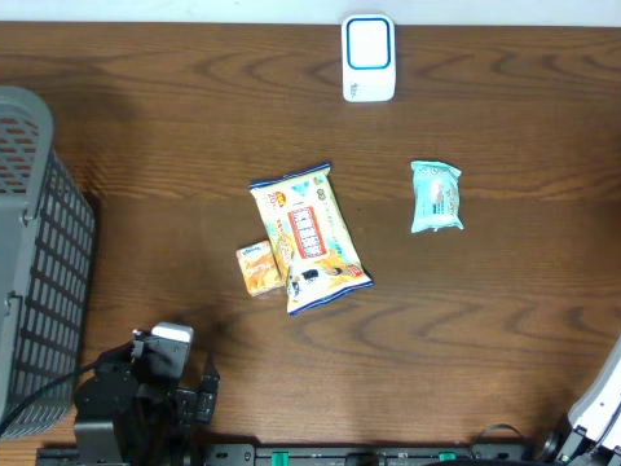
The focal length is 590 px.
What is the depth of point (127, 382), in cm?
55.7
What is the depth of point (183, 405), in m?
0.665
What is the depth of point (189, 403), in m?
0.663
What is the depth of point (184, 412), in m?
0.669
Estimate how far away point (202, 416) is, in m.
0.700
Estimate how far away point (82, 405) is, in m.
0.531
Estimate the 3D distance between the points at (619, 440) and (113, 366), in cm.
58.4
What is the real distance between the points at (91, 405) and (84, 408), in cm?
0.6
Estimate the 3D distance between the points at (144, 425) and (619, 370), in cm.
52.2
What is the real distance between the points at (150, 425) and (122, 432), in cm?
7.8
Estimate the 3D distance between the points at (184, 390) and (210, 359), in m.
0.081
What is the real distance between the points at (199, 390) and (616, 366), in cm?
47.8
